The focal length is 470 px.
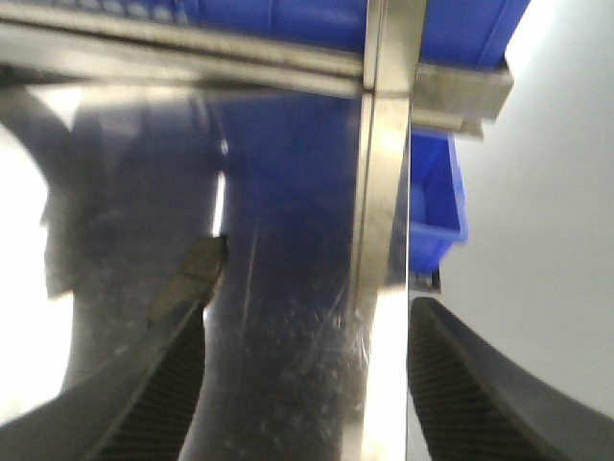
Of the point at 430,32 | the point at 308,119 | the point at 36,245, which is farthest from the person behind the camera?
the point at 430,32

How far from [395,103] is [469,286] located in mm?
925

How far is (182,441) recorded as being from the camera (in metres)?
0.11

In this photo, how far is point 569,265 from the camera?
1.42 metres

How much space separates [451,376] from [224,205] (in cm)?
40.8

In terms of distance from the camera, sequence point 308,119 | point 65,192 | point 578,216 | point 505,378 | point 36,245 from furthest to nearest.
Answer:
point 578,216 > point 308,119 > point 65,192 > point 36,245 > point 505,378

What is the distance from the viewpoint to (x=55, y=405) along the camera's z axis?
0.234ft

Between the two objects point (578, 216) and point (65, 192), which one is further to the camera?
point (578, 216)

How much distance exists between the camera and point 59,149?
0.55m

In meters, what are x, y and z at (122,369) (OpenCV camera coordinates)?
(-0.033, 0.028, 0.085)

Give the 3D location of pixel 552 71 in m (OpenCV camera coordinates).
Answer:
(1.124, -0.655, 2.178)

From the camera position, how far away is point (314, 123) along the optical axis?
578 mm

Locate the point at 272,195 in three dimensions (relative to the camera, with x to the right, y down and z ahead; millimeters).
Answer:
(-34, -20, 490)

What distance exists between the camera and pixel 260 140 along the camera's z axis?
0.56 meters

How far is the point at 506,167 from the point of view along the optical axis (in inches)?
68.20

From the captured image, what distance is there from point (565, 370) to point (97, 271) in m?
1.18

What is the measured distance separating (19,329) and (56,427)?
38.1cm

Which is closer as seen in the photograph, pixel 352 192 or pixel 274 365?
pixel 274 365

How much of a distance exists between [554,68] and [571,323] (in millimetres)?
1389

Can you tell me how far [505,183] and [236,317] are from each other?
1.50m

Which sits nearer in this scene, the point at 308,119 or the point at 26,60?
the point at 308,119

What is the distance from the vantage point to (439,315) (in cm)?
10.5

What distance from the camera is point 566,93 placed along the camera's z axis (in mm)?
2050
